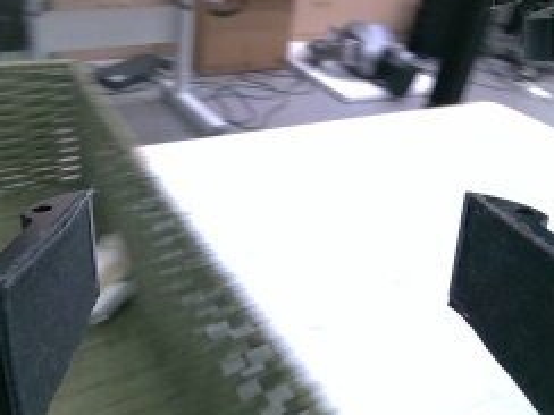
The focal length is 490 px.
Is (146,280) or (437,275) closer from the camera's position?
(146,280)

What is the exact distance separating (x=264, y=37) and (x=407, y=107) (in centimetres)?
82.5

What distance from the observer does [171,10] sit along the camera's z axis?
1.940 metres

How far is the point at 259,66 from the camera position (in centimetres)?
269.9

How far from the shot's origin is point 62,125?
395 mm

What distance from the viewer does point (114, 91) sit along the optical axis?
7.346ft

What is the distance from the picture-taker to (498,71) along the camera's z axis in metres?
3.189

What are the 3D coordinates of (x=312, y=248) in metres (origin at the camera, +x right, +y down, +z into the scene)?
(0.028, 0.034, 0.422)

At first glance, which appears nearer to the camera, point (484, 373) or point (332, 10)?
point (484, 373)

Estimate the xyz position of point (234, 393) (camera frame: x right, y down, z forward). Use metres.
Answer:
(-0.018, 0.079, 0.210)

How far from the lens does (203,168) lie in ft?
1.659

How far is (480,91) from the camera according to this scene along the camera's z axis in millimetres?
2831

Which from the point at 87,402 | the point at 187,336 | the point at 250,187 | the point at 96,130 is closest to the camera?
the point at 187,336

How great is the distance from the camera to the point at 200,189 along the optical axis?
0.473m

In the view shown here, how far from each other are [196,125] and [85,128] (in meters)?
1.694

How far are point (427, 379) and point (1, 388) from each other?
1.010 ft

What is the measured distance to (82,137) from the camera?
37.9 cm

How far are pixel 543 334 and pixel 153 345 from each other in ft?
0.866

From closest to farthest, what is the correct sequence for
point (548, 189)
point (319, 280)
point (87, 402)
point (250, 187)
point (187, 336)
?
point (187, 336) → point (87, 402) → point (319, 280) → point (250, 187) → point (548, 189)

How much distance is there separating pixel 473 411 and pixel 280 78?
2536mm

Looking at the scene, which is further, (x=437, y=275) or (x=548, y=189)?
(x=548, y=189)

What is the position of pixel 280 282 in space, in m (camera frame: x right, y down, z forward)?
(0.001, 0.057, 0.381)

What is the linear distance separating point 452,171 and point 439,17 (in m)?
2.849
